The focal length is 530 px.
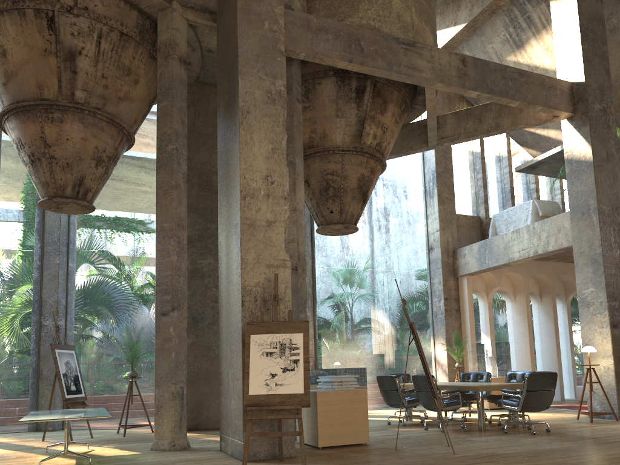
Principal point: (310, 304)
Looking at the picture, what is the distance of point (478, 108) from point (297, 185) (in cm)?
510

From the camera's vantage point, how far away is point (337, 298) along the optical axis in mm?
51834

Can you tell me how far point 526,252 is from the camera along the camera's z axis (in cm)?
1168

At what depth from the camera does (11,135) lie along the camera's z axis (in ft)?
26.3

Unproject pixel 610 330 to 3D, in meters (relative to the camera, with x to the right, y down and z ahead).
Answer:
(5.29, 0.46, 9.36)

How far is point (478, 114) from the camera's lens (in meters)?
11.0

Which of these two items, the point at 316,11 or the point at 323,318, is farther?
the point at 323,318

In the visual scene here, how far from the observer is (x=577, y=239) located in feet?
32.9

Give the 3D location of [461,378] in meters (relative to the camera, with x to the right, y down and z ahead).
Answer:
(2.98, 1.46, 10.48)

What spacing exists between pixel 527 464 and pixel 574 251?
20.2 ft

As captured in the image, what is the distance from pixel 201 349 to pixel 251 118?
466 centimetres

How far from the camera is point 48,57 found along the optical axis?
292 inches

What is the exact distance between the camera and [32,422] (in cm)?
3288

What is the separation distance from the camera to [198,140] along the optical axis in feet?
32.4

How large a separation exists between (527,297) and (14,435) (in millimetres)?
12441

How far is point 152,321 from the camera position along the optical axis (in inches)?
1644

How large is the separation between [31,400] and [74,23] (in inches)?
1161

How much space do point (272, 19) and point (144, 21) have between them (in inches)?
93.9

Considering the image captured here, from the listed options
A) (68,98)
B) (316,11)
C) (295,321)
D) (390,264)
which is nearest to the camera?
(295,321)

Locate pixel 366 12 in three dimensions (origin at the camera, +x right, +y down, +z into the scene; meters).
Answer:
(0.91, -4.73, 8.61)

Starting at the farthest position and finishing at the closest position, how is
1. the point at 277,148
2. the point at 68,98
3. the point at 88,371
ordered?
the point at 88,371 → the point at 68,98 → the point at 277,148

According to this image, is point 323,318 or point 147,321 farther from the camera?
point 323,318
